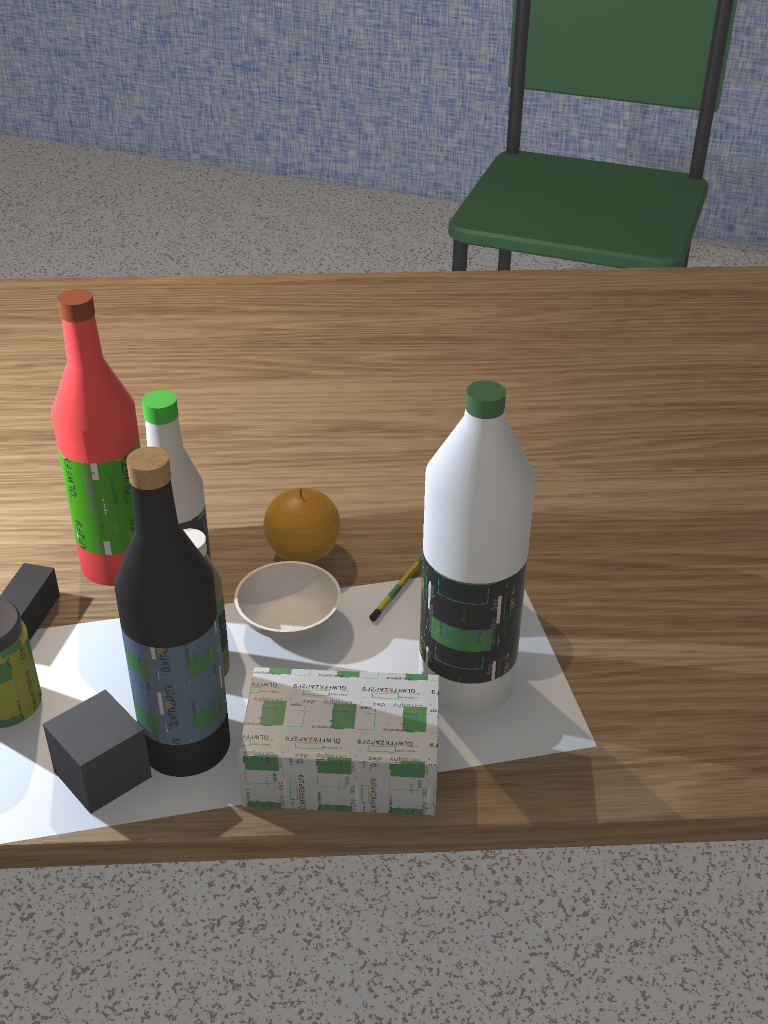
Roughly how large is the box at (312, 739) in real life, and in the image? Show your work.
Real span ≈ 15.7 cm
Endpoints: (241, 736), (437, 745)
Span in the image = √((437 - 241)² + (745 - 736)²) = 196 px
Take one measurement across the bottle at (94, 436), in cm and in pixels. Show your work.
Real span ≈ 7.4 cm
Endpoints: (57, 443), (137, 429)
Span in the image = √((137 - 57)² + (443 - 429)²) = 81 px
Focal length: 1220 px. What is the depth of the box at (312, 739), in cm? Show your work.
Depth = focal length · real span / span in the image = 1220 · 15.7 / 196 = 97.7 cm
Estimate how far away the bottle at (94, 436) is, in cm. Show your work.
Depth = focal length · real span / span in the image = 1220 · 7.4 / 81 = 111.5 cm
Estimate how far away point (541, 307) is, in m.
1.684
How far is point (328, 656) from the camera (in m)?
1.144
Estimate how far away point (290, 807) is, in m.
1.002
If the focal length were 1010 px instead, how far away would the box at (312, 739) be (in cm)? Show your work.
Depth = focal length · real span / span in the image = 1010 · 15.7 / 196 = 80.9 cm
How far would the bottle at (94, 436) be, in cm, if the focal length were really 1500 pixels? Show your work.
Depth = focal length · real span / span in the image = 1500 · 7.4 / 81 = 137.0 cm
